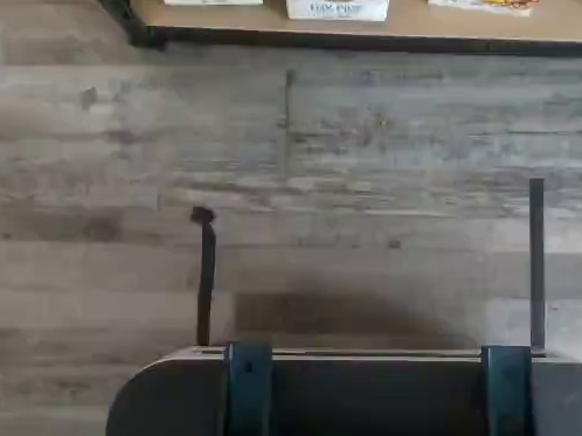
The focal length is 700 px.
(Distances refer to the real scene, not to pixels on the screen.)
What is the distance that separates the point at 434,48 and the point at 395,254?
0.932 feet

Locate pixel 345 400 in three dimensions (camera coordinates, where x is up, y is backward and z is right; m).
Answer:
(-0.170, -0.648, 0.051)

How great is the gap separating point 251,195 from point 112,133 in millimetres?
215

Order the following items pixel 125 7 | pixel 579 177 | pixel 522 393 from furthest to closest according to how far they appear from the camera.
pixel 579 177, pixel 125 7, pixel 522 393

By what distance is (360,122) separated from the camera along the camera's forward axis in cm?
99.1

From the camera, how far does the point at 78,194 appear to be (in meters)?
1.015

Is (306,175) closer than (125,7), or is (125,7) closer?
(125,7)

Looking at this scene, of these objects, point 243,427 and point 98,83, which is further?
point 98,83

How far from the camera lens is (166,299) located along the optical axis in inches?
39.26

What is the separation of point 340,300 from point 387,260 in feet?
0.286

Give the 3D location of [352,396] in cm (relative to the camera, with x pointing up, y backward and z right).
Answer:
(-16.7, -64.8, 5.7)

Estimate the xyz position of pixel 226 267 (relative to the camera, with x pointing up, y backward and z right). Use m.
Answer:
(-0.069, -0.994, -0.091)

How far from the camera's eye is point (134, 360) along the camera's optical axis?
39.20 inches

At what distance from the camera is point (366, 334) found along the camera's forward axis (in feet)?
3.197

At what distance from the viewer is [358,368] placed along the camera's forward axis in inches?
25.57

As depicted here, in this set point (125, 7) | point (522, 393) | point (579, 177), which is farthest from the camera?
point (579, 177)

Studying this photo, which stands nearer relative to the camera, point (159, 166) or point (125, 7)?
point (125, 7)

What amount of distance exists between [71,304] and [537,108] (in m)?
0.705

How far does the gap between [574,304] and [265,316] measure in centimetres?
42.9

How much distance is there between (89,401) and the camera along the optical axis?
3.273ft

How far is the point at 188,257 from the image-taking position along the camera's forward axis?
99.8 centimetres

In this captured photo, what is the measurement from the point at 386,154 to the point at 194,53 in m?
0.305

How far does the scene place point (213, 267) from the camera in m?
0.995
